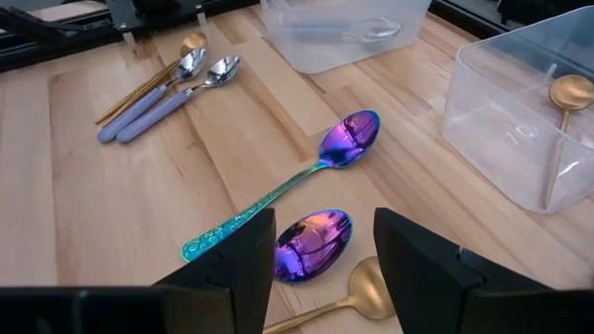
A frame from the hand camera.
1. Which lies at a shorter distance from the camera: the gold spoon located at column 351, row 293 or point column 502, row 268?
point column 502, row 268
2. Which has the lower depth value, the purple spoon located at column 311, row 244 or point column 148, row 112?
the purple spoon located at column 311, row 244
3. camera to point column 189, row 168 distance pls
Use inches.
12 in
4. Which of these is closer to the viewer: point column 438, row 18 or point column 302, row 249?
point column 302, row 249
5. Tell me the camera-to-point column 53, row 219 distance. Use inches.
11 in
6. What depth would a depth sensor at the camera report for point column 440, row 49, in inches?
16 in
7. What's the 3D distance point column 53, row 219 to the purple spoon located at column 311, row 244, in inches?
9 in
